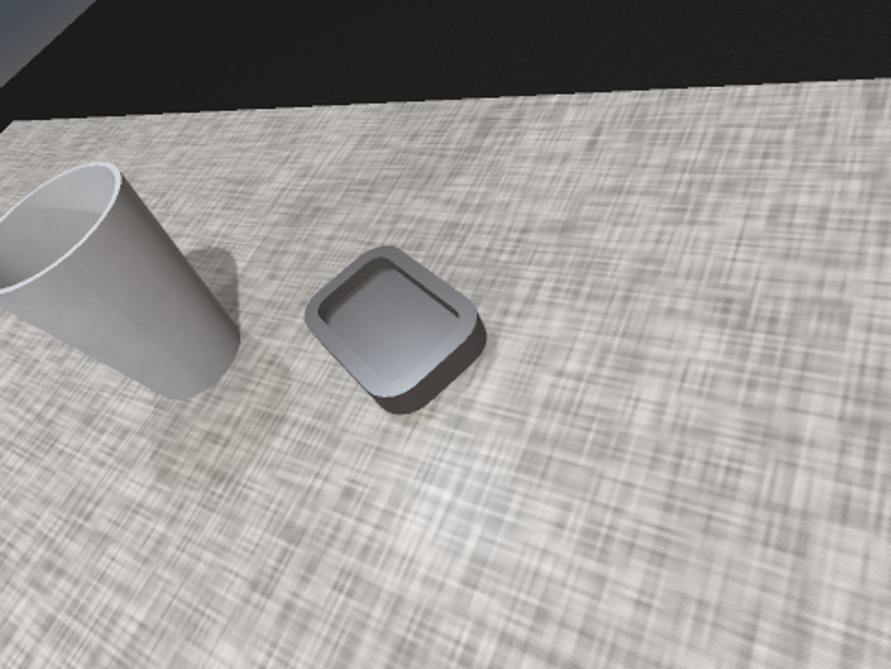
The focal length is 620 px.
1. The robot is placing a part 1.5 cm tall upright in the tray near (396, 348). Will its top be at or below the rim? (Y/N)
N
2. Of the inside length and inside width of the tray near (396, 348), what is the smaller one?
4.6 cm
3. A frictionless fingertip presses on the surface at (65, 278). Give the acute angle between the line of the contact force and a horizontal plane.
7°
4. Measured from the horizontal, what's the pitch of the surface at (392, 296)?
0°
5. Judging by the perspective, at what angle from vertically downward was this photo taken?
42°
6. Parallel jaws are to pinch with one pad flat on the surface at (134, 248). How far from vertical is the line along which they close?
83°
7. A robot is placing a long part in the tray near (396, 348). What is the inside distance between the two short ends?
7.5 cm
